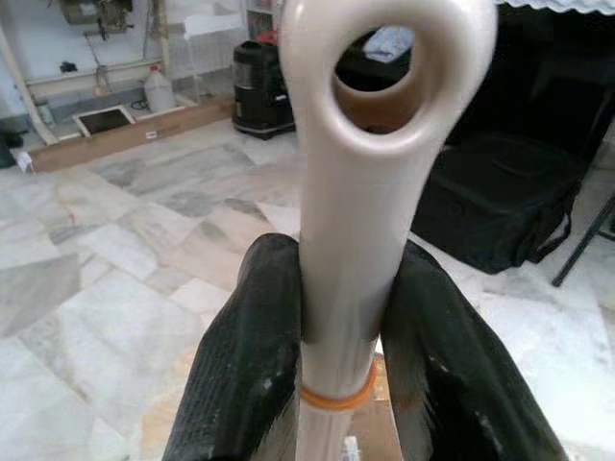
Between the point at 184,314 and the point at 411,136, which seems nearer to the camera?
the point at 411,136

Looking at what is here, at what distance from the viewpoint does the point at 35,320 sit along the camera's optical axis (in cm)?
102.4

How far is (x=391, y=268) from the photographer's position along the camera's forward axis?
7.7 cm

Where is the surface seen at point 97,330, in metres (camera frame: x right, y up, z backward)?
(-0.550, -0.261, -0.996)

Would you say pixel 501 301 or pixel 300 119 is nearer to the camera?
pixel 300 119

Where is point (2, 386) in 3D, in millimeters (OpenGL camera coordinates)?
(-701, -356, -884)

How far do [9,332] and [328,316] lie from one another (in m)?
1.222

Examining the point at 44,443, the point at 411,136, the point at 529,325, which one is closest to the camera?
the point at 411,136

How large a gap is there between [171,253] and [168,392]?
0.485m

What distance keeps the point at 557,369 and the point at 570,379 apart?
0.030 meters

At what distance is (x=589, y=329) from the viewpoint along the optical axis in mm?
1018

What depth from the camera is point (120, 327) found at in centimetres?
100.6

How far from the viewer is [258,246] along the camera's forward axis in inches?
3.43

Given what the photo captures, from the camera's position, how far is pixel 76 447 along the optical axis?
2.584 feet

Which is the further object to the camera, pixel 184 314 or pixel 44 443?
pixel 184 314

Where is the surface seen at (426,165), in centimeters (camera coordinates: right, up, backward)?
(1.9, 1.0, -6.5)

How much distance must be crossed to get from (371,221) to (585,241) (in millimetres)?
1290

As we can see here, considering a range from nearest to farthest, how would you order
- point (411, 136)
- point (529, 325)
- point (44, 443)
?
1. point (411, 136)
2. point (44, 443)
3. point (529, 325)

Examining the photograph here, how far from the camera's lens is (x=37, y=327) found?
100.4cm

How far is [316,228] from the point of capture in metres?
0.071

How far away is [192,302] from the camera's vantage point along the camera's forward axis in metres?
1.075

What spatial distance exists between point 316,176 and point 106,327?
1111mm
